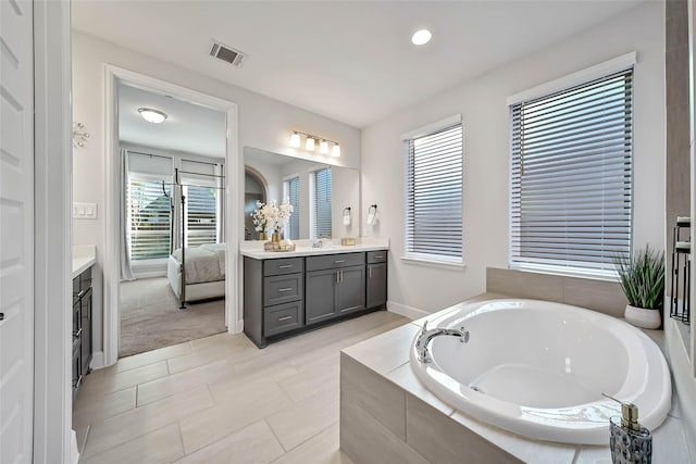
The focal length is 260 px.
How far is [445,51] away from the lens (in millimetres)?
2078

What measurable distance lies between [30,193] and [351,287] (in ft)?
8.07

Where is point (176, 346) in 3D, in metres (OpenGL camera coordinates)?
(-1.54, -1.02, -2.33)

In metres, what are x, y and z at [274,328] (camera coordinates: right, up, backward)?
(-0.67, -0.88, -2.35)

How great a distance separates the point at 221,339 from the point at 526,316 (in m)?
2.55

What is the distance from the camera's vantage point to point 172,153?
4973 millimetres

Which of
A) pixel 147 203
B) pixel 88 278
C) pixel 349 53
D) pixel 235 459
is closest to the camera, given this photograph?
pixel 235 459

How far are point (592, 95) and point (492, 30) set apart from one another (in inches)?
33.2

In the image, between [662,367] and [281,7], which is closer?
[662,367]

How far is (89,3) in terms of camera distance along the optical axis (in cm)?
166

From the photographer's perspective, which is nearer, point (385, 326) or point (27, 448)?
point (27, 448)

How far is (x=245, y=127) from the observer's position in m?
2.66

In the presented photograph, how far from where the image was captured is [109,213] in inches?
78.8

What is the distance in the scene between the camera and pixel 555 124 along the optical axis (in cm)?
201

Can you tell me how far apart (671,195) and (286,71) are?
107 inches

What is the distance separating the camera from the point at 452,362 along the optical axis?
144 cm

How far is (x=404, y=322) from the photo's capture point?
114 inches

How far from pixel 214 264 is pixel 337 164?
2.14m

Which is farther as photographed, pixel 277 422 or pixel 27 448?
pixel 277 422

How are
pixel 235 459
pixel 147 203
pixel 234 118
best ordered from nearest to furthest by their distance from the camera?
pixel 235 459 < pixel 234 118 < pixel 147 203

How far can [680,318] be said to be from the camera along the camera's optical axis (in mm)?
995

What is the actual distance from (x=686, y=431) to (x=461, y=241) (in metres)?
1.94

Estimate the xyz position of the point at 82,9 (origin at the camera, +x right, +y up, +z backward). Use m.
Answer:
(-1.74, 1.46, -1.70)
